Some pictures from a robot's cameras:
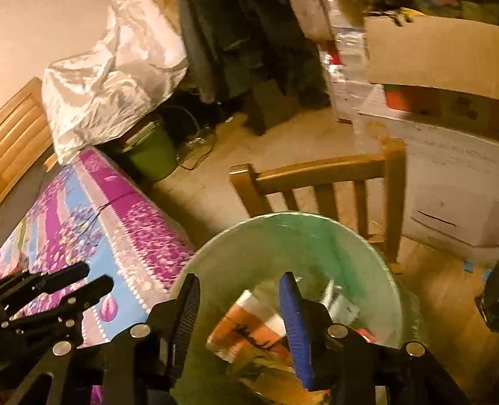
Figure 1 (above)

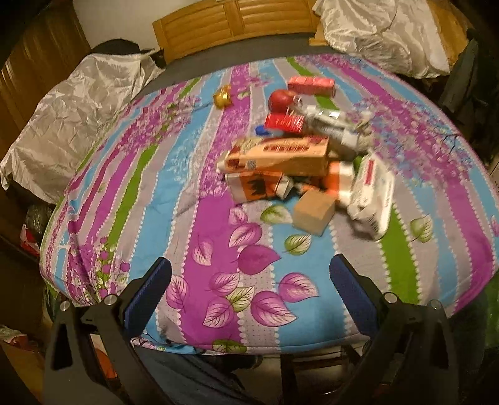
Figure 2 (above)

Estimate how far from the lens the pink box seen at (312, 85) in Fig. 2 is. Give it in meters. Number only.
0.428
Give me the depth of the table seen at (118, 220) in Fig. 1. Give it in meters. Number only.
0.475
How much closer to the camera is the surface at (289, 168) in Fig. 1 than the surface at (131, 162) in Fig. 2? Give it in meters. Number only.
0.064
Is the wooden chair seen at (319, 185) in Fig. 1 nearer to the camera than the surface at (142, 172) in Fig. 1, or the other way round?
wooden chair seen at (319, 185) in Fig. 1
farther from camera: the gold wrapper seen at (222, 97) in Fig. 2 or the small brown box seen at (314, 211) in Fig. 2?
gold wrapper
